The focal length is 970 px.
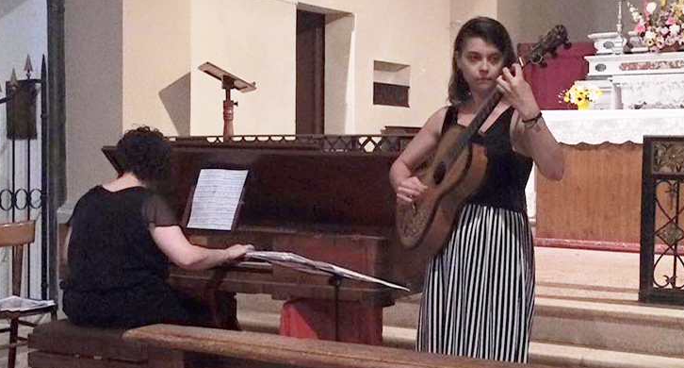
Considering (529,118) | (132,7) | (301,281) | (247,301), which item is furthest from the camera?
(132,7)

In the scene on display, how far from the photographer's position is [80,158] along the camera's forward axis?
6557mm

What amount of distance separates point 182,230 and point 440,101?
6.70 metres

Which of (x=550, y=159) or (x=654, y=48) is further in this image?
(x=654, y=48)

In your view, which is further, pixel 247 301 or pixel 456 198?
pixel 247 301

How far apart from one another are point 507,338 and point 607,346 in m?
1.92

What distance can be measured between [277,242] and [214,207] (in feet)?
0.99

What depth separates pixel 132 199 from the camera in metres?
3.61

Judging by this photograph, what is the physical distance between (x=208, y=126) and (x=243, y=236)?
3285 mm

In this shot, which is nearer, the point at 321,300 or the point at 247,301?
the point at 321,300

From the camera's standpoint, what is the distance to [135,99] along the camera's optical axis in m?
6.60

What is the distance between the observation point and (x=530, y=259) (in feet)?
8.97

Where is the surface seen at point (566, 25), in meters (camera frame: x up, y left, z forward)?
(1.88, -2.66, 11.48)

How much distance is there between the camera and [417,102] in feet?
33.2

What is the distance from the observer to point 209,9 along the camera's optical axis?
7351mm

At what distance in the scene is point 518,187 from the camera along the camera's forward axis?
272cm

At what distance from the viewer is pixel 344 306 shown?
3863mm

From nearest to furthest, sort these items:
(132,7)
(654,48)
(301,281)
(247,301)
(301,281)
(247,301)
(132,7)
(654,48)

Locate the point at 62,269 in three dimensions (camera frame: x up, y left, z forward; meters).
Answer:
(-0.39, 1.27, 4.43)

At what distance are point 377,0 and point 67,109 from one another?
3845 millimetres

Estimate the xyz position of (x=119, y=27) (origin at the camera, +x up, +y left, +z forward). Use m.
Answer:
(1.04, 1.49, 6.49)

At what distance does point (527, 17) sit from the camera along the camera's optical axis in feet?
36.8

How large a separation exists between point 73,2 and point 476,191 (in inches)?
183
